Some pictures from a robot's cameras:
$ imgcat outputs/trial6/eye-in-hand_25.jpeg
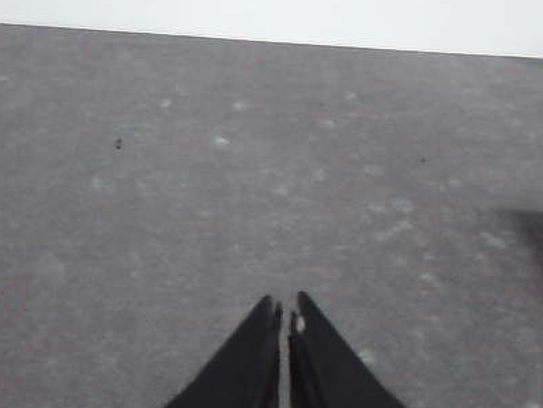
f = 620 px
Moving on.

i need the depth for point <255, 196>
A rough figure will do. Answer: About 17 inches
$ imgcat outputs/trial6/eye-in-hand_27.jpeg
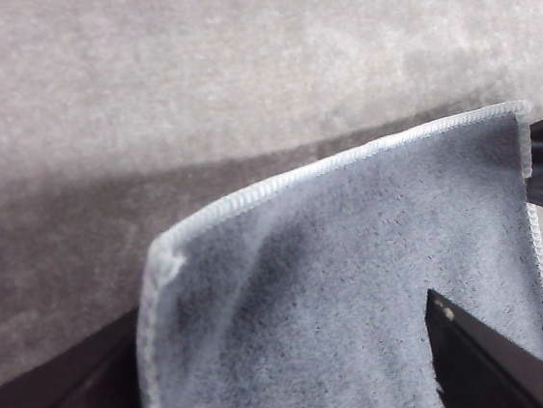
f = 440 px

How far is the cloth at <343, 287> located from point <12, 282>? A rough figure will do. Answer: About 4 inches
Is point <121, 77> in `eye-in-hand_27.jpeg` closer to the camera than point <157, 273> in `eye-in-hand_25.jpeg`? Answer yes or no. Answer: Yes
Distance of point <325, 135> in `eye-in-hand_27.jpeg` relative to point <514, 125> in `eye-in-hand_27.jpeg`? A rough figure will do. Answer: About 5 inches
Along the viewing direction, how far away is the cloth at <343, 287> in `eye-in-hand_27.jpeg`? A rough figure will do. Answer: About 7 inches
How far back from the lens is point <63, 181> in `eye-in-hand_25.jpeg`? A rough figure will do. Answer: About 16 inches
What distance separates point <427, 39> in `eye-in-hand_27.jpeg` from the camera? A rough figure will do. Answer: About 9 inches
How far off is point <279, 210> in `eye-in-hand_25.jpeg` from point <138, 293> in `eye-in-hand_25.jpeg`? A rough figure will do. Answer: About 5 inches
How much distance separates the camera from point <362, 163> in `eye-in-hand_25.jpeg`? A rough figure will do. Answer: About 19 inches
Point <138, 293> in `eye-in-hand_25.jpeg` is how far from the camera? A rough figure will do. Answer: About 13 inches
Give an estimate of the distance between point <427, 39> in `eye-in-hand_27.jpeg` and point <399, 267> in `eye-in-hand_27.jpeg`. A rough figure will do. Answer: About 5 inches
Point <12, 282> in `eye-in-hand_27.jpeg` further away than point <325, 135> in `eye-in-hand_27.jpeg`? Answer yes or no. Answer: No
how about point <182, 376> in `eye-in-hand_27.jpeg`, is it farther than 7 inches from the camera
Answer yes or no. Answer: No
